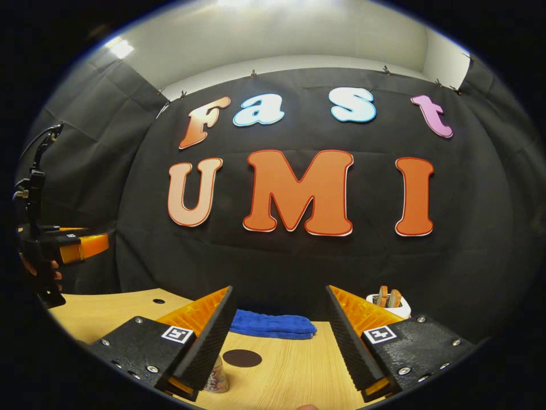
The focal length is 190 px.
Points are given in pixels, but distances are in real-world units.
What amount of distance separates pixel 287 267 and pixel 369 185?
1.251ft

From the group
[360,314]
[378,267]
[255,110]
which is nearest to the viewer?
[360,314]

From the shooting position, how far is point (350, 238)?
485mm

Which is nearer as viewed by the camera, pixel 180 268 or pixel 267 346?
pixel 267 346

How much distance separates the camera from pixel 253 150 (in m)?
0.635

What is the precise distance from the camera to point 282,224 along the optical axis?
1.810ft

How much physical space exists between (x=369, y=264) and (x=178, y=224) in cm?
68.7

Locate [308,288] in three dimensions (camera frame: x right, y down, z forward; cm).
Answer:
(11.1, 30.2, 51.8)

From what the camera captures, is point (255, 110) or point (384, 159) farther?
point (255, 110)

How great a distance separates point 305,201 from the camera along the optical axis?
1.764 feet

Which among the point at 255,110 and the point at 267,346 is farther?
the point at 255,110

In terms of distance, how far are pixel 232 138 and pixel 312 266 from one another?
24.14 inches

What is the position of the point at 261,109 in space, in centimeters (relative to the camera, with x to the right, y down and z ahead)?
(-5.2, -47.3, 70.0)

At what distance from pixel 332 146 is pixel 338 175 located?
0.407ft

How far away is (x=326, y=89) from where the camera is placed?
25.49 inches

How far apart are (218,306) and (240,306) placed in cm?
56.3

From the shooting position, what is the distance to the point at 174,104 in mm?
959

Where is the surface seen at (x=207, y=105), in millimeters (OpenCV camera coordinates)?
(-365, -624, 829)

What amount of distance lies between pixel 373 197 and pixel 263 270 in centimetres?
43.2

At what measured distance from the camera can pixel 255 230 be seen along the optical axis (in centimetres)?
56.6

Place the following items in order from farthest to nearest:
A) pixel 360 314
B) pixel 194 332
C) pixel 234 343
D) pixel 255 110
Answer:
pixel 255 110 → pixel 234 343 → pixel 360 314 → pixel 194 332

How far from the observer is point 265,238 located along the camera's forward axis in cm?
56.0

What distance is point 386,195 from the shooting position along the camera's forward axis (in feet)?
1.551
